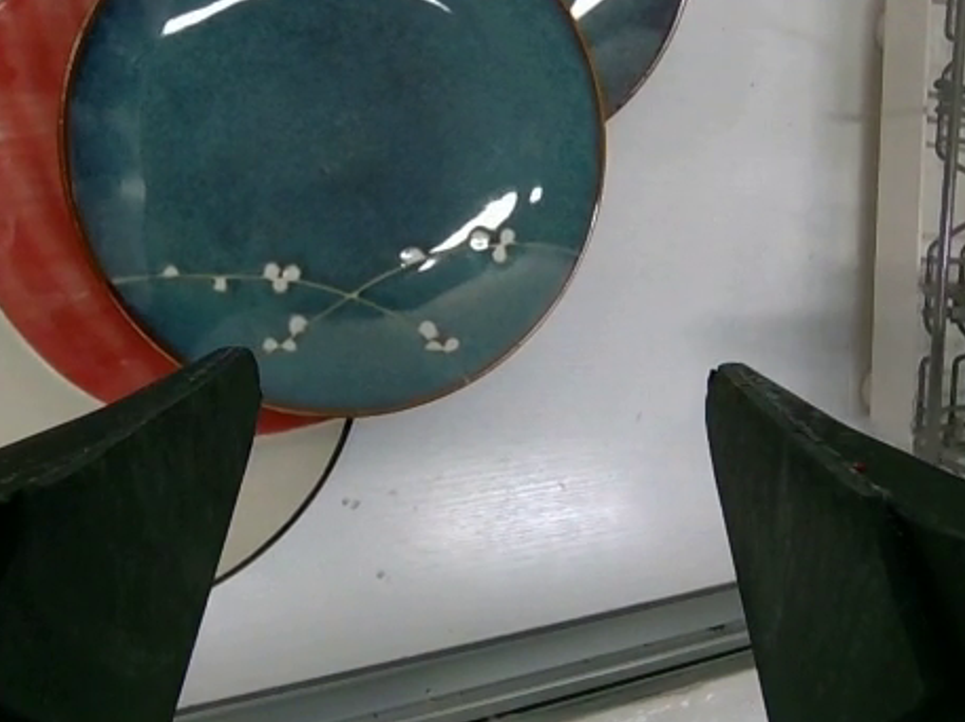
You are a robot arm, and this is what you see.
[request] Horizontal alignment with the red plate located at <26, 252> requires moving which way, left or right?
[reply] Confirmed: left.
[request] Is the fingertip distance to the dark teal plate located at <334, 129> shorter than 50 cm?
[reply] yes
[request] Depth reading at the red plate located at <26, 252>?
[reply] The red plate located at <26, 252> sits about 30 cm away.
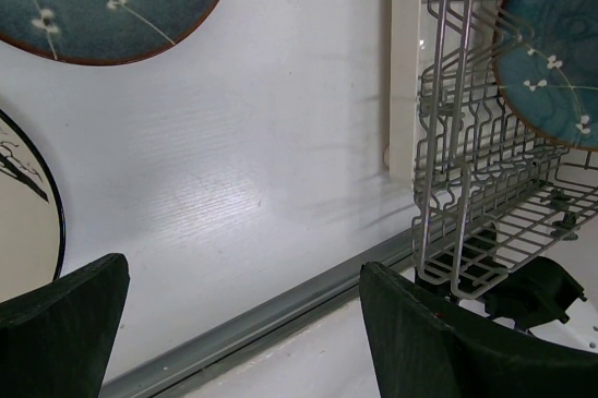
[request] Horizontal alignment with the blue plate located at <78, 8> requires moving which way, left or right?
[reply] Confirmed: left.
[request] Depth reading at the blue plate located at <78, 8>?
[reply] The blue plate located at <78, 8> sits about 26 cm away.
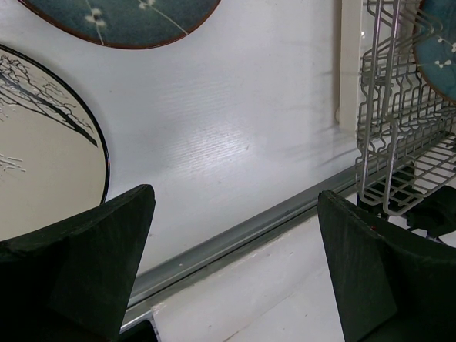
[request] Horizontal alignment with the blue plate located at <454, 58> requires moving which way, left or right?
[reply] Confirmed: right.
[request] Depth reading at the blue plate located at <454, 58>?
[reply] The blue plate located at <454, 58> sits about 42 cm away.
